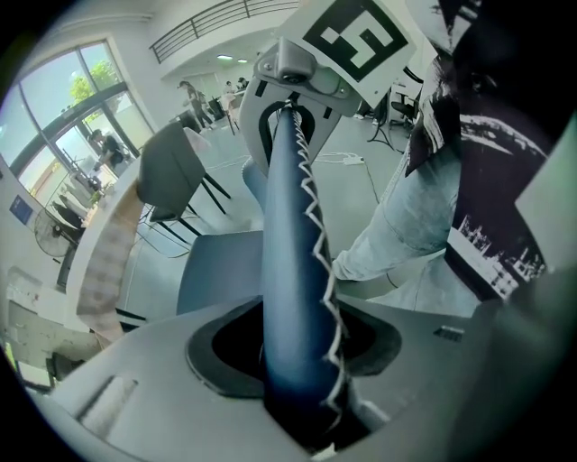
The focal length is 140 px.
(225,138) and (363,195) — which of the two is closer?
(363,195)

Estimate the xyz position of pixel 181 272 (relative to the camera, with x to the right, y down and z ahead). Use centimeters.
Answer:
(-99.5, 38.4, 104.2)

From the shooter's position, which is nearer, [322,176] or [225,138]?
[322,176]

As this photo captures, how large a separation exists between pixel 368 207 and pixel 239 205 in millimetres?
1164

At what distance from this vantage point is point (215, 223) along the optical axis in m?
1.203

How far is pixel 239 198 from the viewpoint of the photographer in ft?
4.311

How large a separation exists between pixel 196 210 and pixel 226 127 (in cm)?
280.6

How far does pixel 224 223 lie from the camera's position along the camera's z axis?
46.80 inches

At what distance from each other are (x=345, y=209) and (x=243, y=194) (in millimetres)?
984

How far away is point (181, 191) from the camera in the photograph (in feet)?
2.061

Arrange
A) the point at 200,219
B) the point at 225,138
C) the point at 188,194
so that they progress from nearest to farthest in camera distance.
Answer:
the point at 188,194, the point at 200,219, the point at 225,138

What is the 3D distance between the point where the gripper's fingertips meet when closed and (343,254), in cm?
65.2

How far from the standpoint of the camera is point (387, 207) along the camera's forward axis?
11.09 inches

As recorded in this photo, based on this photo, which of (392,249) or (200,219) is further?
(200,219)

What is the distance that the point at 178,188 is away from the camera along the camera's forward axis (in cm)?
60.0

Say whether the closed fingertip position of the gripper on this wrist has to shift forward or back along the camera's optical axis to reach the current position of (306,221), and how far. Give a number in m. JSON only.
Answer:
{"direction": "back", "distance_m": 0.035}

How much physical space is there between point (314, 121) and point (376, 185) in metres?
1.330

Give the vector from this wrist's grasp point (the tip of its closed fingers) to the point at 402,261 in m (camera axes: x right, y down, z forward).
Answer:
(0.318, 0.034, 0.209)

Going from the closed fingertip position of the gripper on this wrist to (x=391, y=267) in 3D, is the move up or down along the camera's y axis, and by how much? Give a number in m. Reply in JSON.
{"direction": "down", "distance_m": 0.076}

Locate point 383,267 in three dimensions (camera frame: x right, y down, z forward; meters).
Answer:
(0.342, 0.133, 0.424)

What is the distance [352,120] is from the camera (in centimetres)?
200.2

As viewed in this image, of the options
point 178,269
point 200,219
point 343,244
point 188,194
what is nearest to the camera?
point 188,194

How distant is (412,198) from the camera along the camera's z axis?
0.636 feet

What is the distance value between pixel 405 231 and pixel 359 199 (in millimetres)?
938

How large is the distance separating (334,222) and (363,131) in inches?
74.52

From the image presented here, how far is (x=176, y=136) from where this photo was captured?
0.481m

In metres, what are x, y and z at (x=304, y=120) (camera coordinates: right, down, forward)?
(0.016, -0.118, 0.122)
